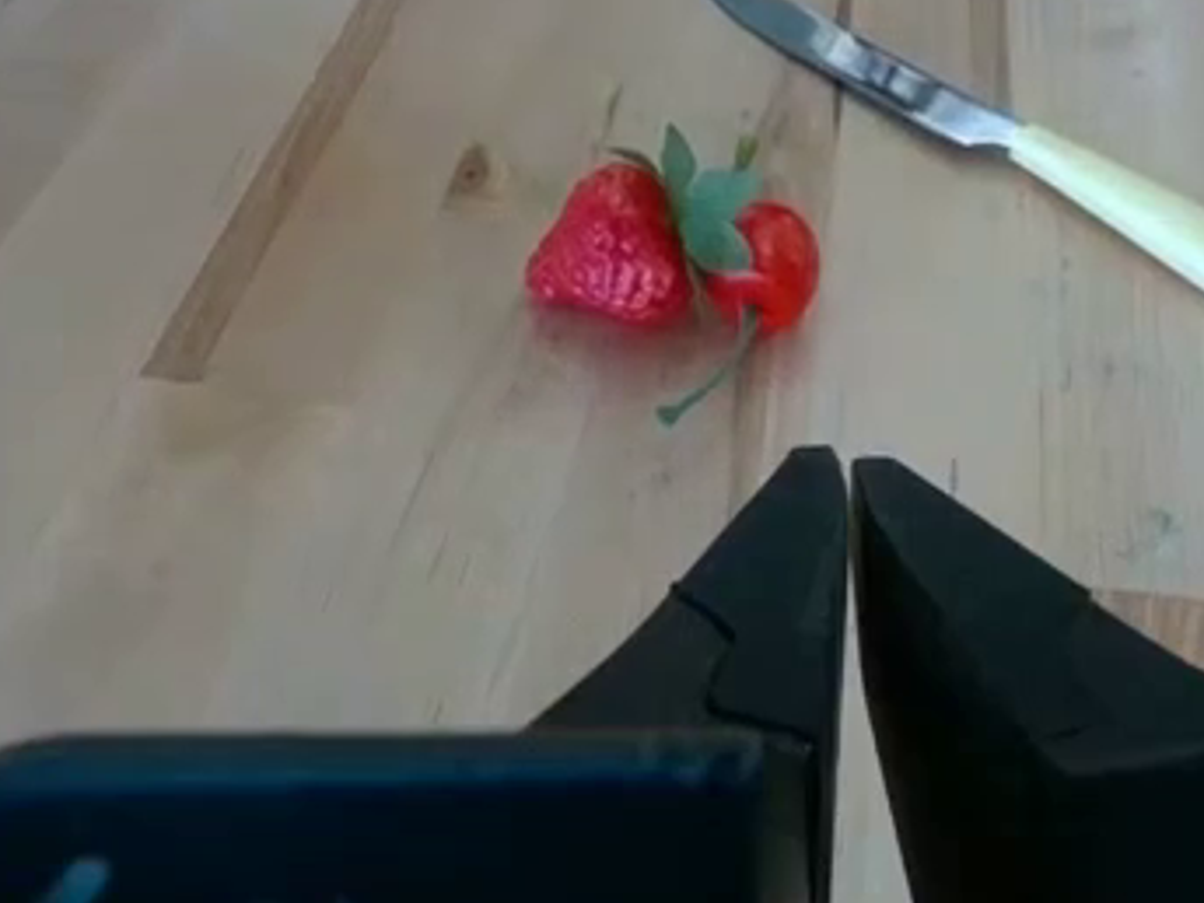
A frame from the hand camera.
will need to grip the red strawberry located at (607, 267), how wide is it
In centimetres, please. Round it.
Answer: I'd say 3 cm.
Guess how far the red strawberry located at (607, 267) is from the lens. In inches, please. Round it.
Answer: 9 in or so.
